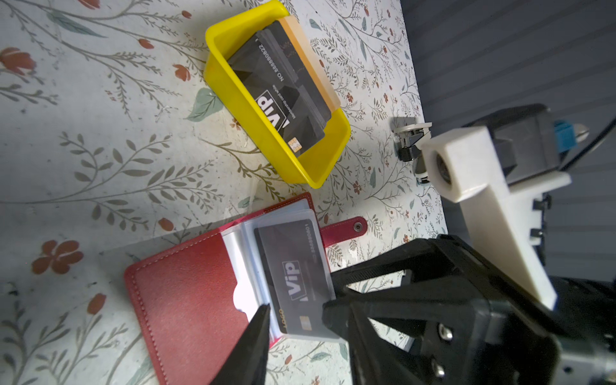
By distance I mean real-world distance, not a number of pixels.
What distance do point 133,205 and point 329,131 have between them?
17.2 centimetres

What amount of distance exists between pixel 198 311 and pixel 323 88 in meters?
0.194

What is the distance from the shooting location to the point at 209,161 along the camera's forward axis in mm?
166

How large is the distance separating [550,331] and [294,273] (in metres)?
0.120

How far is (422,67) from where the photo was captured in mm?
579

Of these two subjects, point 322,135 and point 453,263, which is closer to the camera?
point 453,263

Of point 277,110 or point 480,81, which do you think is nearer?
point 277,110

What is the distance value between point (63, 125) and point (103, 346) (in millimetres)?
112

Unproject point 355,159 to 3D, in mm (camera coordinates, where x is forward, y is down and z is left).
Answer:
(308, -45, -69)

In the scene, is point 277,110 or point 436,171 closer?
point 436,171

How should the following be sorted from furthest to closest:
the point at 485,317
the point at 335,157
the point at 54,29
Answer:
1. the point at 335,157
2. the point at 54,29
3. the point at 485,317

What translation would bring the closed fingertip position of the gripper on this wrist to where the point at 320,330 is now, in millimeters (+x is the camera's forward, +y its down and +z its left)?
(48, 35, -9)

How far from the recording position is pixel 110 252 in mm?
121

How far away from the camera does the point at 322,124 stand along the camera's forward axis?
0.191 m

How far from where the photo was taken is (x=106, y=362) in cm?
11.5

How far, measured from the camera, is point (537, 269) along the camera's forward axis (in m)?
0.097

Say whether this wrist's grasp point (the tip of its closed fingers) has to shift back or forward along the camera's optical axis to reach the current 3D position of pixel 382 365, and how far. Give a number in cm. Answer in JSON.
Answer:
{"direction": "back", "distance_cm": 3.3}

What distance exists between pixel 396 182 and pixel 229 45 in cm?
33.1

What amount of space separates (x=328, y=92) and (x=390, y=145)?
237 millimetres

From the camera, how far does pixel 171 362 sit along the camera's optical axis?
12.9 centimetres

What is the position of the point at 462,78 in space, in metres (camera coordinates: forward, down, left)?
(0.526, -0.261, -0.379)

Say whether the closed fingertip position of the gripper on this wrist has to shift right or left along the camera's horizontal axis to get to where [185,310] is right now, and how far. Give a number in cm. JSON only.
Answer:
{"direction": "left", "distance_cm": 7.8}

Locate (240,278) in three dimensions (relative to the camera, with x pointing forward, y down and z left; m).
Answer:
(0.162, 0.060, 0.050)

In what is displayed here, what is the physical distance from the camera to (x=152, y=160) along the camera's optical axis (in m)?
0.140

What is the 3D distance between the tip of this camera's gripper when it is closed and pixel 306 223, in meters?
0.050

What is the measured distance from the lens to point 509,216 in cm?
9.6

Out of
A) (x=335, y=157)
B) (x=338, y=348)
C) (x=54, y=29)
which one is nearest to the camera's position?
(x=54, y=29)
